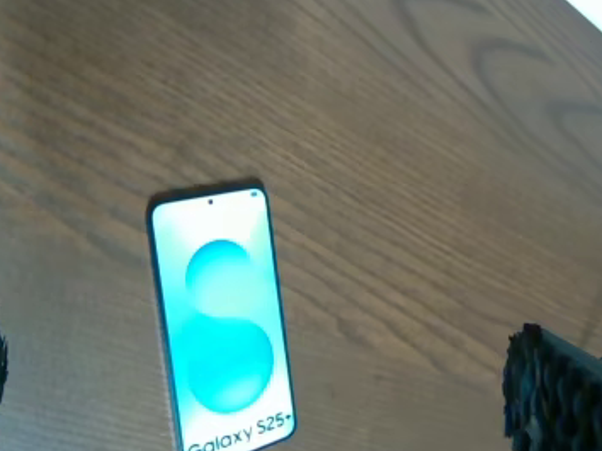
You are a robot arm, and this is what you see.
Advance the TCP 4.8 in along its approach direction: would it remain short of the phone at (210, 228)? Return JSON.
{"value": true}
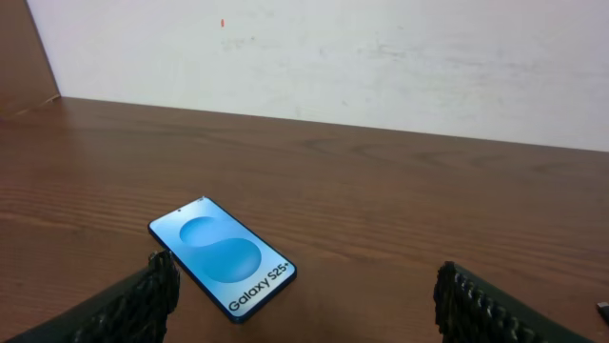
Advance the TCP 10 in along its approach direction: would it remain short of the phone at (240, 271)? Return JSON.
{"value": false}
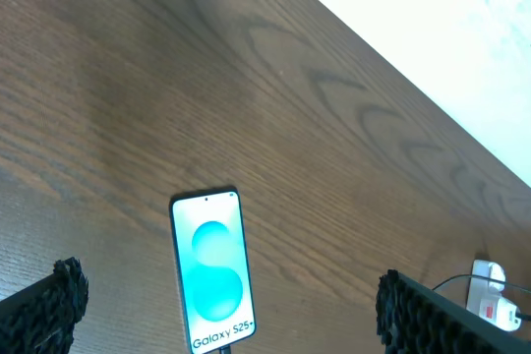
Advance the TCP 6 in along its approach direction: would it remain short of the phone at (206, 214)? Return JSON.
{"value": true}
